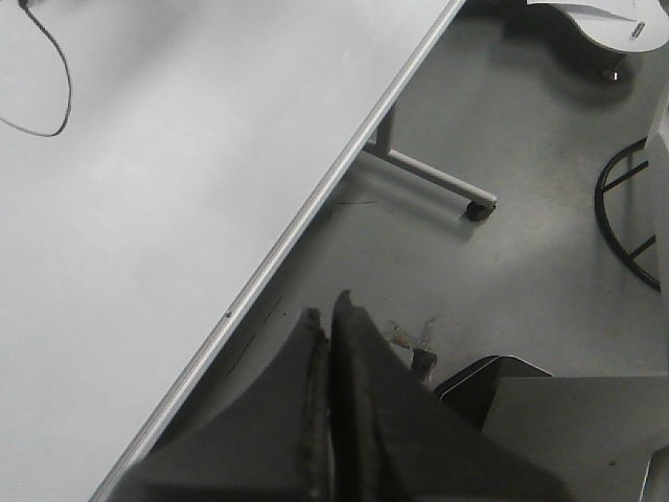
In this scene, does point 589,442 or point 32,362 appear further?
point 589,442

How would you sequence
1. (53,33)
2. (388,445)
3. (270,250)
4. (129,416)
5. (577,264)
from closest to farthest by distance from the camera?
(388,445), (53,33), (129,416), (270,250), (577,264)

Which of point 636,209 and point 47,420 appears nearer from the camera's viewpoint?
point 47,420

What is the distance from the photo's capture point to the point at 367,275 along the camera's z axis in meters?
1.202

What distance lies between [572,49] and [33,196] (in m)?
1.638

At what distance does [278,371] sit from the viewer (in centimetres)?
9.3

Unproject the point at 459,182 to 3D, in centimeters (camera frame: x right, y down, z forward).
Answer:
(29.5, -10.8, 122.3)

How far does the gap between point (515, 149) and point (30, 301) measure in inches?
50.79

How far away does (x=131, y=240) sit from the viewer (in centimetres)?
36.1

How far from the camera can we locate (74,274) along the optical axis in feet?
1.103

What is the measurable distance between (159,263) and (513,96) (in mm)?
1336

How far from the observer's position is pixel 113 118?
0.341 m

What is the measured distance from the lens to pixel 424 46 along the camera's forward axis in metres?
0.558

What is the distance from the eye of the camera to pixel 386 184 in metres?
1.328

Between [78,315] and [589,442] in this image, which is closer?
[78,315]

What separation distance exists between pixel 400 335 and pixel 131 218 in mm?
861

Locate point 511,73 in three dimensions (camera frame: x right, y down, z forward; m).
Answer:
(0.521, -0.456, 1.526)

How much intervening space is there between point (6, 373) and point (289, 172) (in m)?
0.254

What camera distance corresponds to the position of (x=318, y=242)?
1243 millimetres

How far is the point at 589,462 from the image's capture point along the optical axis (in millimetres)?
570

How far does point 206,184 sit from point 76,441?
200 millimetres

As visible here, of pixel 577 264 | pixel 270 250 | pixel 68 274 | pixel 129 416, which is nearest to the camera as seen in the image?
pixel 68 274

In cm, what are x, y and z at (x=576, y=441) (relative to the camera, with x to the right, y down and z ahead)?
(28.5, 25.3, 61.0)
